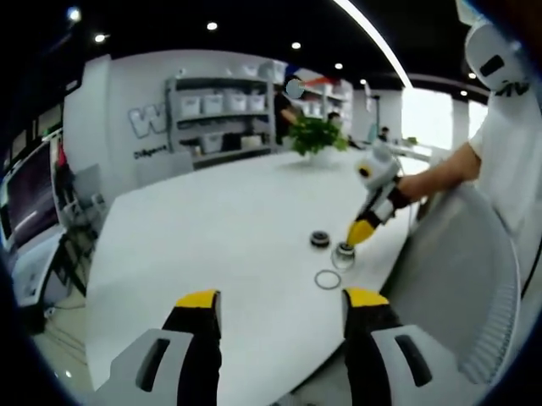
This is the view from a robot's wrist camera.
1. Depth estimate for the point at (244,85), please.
Roughly 227.3 cm from the viewpoint.
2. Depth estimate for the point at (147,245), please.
Roughly 37.6 cm from the viewpoint.
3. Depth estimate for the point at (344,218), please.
Roughly 46.2 cm from the viewpoint.
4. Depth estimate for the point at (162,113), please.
Roughly 194.9 cm from the viewpoint.
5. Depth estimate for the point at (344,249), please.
Roughly 32.0 cm from the viewpoint.
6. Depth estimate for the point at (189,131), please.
Roughly 226.9 cm from the viewpoint.
